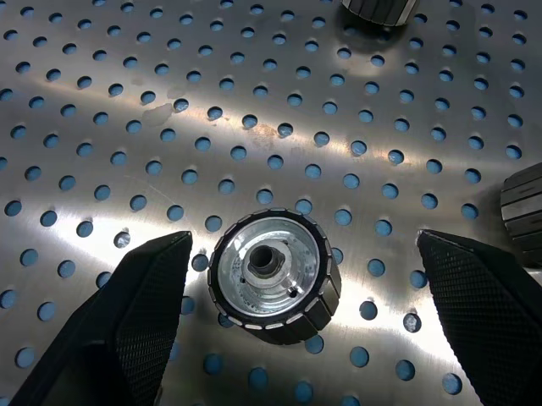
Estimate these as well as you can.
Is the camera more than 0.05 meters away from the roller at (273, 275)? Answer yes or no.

Yes.

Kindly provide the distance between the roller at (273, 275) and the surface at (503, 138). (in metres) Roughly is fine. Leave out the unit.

0.12

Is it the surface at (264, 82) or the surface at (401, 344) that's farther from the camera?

surface at (264, 82)

